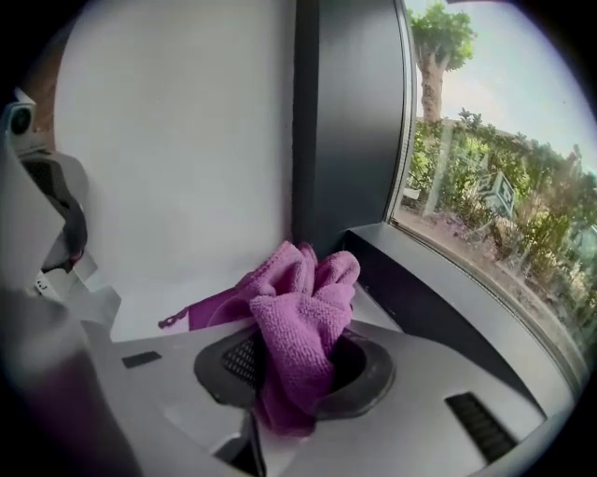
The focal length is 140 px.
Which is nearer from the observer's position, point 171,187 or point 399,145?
point 171,187

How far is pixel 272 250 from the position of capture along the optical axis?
0.172 m

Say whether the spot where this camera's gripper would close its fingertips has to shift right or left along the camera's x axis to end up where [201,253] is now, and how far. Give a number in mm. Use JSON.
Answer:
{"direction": "left", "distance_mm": 97}

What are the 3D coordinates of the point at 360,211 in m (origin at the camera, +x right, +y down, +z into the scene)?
(0.066, -0.033, 0.141)

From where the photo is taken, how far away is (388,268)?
10.8cm

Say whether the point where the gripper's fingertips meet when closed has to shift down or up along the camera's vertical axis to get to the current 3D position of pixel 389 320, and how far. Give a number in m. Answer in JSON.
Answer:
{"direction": "down", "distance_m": 0.020}

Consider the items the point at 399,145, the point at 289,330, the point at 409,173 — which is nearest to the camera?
the point at 289,330

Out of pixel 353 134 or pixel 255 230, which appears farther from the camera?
pixel 255 230

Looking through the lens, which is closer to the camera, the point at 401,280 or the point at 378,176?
the point at 401,280

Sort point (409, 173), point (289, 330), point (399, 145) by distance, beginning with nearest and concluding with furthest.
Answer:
1. point (289, 330)
2. point (399, 145)
3. point (409, 173)

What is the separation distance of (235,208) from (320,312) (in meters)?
0.117

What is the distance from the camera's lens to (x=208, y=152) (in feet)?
0.309

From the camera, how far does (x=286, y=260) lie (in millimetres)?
91

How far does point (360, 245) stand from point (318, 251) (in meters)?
0.043

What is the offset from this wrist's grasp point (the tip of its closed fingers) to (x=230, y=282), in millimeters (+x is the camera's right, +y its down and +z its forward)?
(-74, -4, 50)

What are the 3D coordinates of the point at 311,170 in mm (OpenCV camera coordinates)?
(10, -55, 102)

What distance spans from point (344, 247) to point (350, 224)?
2.8cm

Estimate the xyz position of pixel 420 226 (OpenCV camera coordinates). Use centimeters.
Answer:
(15.3, -1.9, 14.6)

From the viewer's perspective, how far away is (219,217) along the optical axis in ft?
0.411

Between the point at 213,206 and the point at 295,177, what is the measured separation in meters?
0.082

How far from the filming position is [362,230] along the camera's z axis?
14.5 centimetres

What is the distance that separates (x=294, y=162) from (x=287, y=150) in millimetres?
13

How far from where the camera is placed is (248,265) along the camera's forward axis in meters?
0.167

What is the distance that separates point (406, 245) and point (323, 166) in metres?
0.112

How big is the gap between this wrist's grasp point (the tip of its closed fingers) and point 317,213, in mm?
82

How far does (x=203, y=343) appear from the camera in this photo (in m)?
0.052

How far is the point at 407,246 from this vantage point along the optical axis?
0.122m
